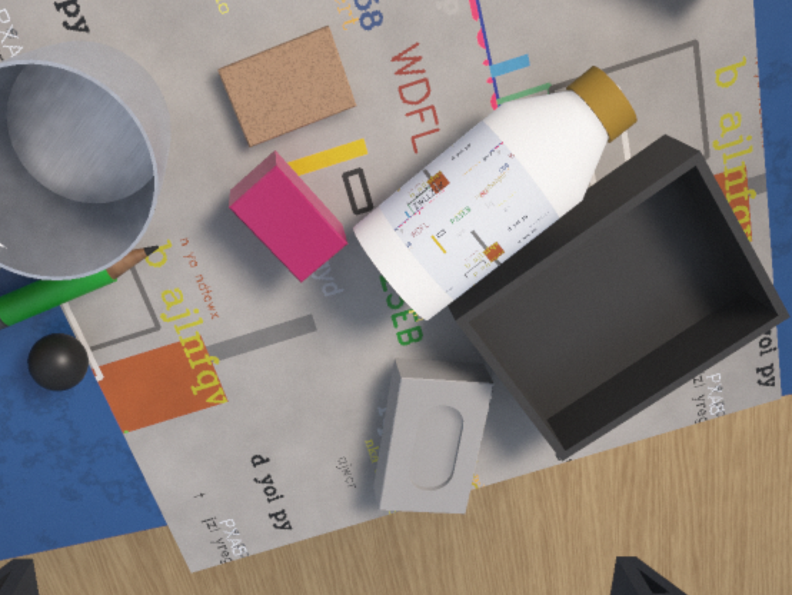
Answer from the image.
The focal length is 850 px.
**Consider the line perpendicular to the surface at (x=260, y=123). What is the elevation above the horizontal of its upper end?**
90°

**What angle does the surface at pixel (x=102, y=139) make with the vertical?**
90°

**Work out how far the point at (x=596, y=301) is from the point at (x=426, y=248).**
5 in

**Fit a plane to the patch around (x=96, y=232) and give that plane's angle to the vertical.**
2°

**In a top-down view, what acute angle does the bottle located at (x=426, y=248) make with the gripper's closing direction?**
40°

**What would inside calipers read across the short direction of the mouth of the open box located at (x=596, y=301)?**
4 in

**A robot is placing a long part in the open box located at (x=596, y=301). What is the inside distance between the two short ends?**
5 in

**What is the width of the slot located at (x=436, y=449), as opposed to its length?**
1 in

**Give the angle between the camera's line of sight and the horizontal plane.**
66°

